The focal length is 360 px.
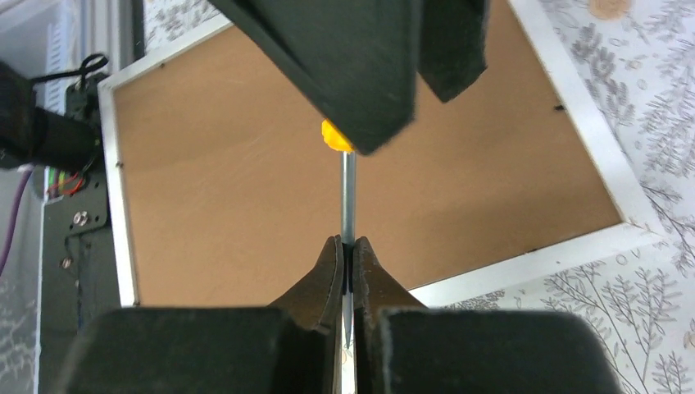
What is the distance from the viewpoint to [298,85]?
0.207 feet

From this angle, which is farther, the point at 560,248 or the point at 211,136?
the point at 211,136

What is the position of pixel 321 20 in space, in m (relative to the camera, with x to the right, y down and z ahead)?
(-0.005, -0.028, 0.055)

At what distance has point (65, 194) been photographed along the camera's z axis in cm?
42.1

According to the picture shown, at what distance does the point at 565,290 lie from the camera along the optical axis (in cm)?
25.3

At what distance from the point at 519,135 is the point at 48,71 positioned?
1.967ft

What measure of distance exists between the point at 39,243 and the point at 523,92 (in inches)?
21.67

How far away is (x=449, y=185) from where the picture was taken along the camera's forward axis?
0.890 ft

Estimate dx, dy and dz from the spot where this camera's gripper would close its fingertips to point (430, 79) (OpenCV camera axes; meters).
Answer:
(0.023, -0.052, -0.050)

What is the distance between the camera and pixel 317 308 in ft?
0.251

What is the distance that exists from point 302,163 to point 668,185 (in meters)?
0.274

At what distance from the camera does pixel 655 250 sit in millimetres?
241

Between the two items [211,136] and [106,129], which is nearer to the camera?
[211,136]

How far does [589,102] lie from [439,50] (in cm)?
21.2

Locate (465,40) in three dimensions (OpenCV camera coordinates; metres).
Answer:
(0.030, -0.042, 0.092)

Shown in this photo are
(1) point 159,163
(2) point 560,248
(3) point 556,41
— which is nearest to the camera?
(2) point 560,248

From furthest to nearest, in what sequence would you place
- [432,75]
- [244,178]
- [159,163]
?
[159,163], [244,178], [432,75]

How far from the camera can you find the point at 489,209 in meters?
0.259

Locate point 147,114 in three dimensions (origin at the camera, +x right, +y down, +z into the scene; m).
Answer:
(-0.223, -0.095, 0.387)

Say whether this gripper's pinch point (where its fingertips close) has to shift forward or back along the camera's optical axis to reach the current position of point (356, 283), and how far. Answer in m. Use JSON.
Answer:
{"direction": "back", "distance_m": 0.054}

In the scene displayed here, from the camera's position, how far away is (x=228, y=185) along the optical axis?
0.336 m

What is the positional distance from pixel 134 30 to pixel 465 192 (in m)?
0.462

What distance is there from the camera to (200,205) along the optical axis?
0.342m

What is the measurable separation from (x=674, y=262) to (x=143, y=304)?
17.30 inches

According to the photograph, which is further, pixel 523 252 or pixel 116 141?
pixel 116 141

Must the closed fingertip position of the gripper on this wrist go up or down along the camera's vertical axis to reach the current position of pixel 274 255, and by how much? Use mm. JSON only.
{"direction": "down", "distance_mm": 29}

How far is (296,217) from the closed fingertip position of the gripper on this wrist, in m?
0.164
